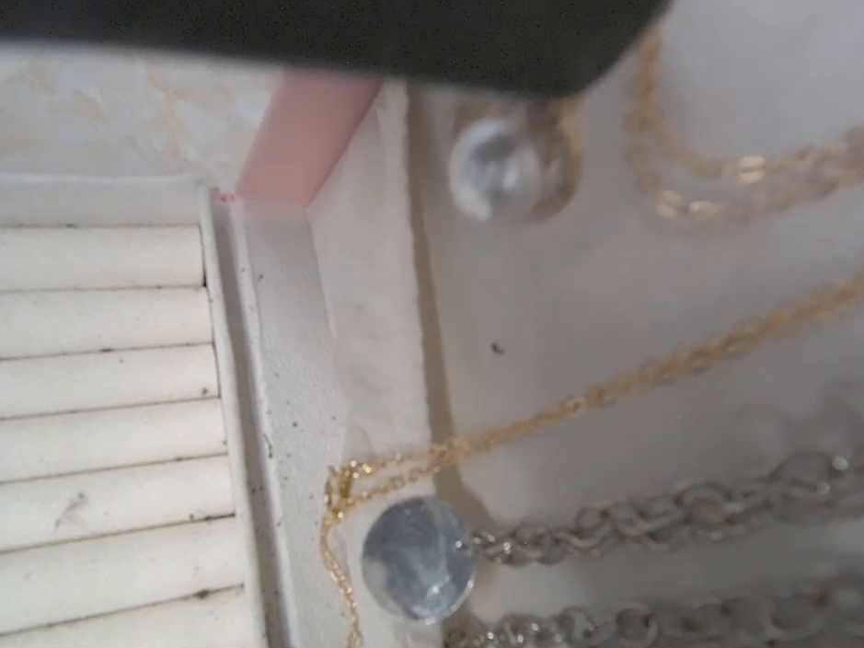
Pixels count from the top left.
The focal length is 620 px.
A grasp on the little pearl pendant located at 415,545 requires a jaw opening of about 0.7 inches.
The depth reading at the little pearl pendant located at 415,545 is 3.7 inches.
